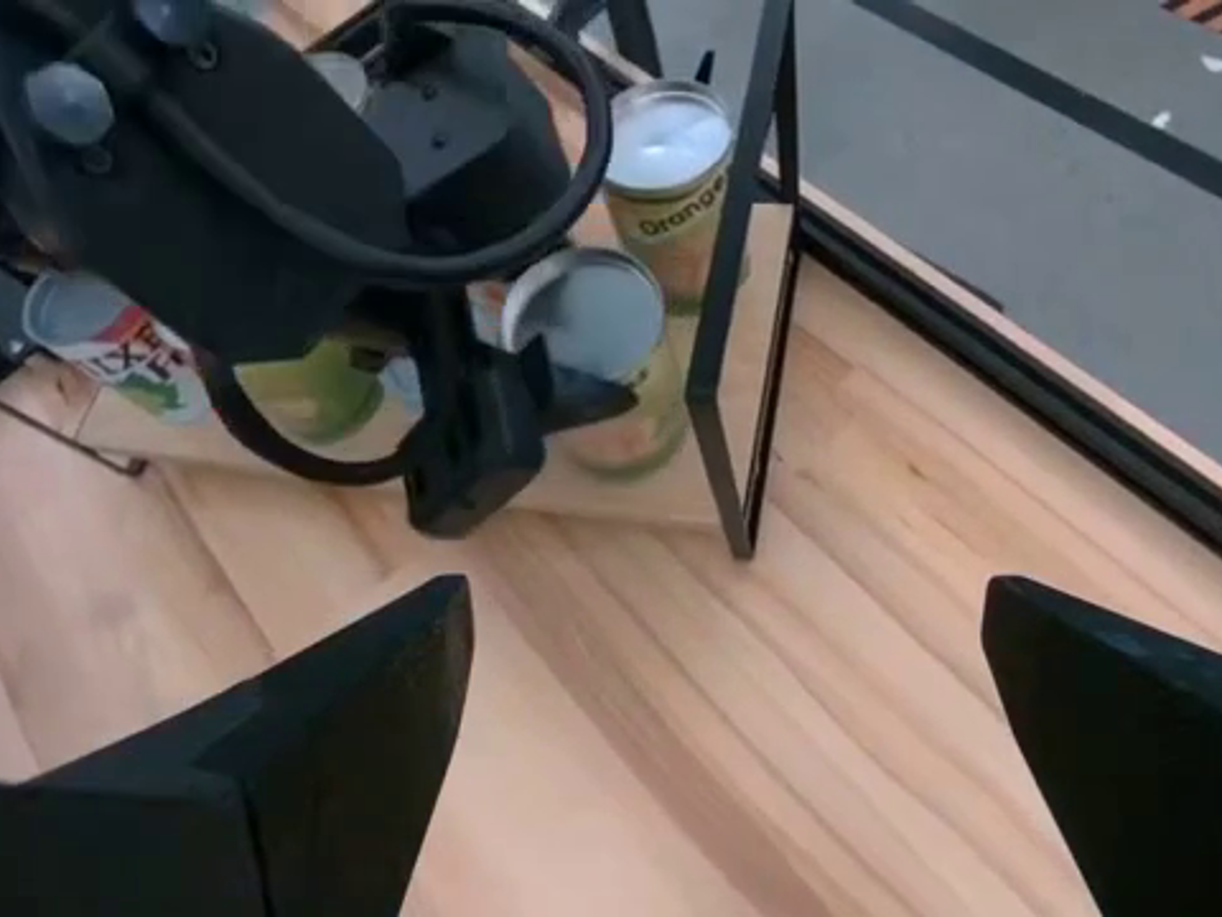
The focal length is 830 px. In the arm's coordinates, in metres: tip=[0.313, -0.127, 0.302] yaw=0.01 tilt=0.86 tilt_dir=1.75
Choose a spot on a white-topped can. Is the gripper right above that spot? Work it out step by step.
White-topped can: pixel (673, 126)
Where the gripper would land: (820, 814)
Gap right in the image ≈ -0.037 m
Gap up in the image ≈ 0.280 m
Image right, in the arm's axes = (cos(yaw), sin(yaw)) = (cos(0.01), sin(0.01)) = (1.000, 0.010)
Image up, in the arm's axes = (-sin(yaw), cos(yaw)) = (-0.010, 1.000)
Move = gap right × image right + gap up × image up = -0.037 × (1.000, 0.010) + 0.280 × (-0.010, 1.000) = (-0.040, 0.280) m
Target = tip + move = (0.313, -0.127) + (-0.040, 0.280) = (0.273, 0.153) m
Length of the move = √((-0.040)² + 0.280²) = 0.283 m
Lined up (within 0.02 m)? 0.283 ≥ 0.02, so no
